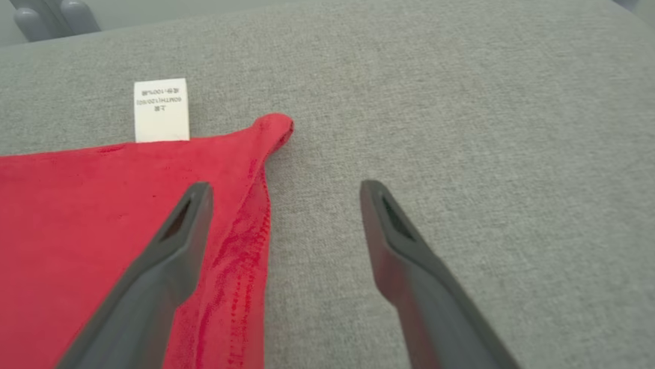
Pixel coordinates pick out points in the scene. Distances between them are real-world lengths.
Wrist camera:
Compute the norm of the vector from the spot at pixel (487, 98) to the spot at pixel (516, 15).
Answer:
9.5 cm
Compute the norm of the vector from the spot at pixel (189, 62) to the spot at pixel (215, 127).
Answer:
6.1 cm
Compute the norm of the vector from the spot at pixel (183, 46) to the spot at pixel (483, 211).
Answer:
20.1 cm
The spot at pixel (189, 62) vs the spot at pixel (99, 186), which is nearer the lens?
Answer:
the spot at pixel (99, 186)
